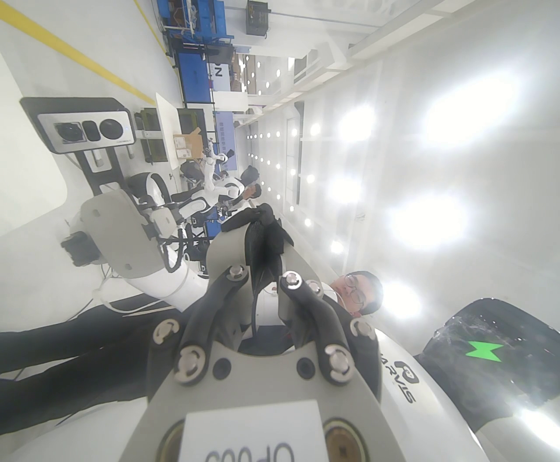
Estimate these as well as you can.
> Say the depth of point (276, 201). (in feet) Answer in JSON.
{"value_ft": 24.5}
> Which one is more distant from the lens: point (196, 111) or point (311, 245)? Answer in JSON.
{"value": "point (311, 245)"}
> Give me the depth of point (268, 106). (in feet) Answer in JSON.
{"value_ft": 21.7}
> Camera-to-point (110, 202) range (feet)? Answer in JSON.
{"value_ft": 0.4}
> Order point (277, 190) and point (400, 235) by distance to the camera: which is closest? Answer in JSON.
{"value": "point (400, 235)"}
> From point (277, 190), how far is point (276, 201) (feet)? Answer in JSON.
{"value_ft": 1.5}
> Report the point-to-point distance between point (268, 106) and point (196, 111). (in feet) Answer in JSON.
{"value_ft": 14.9}
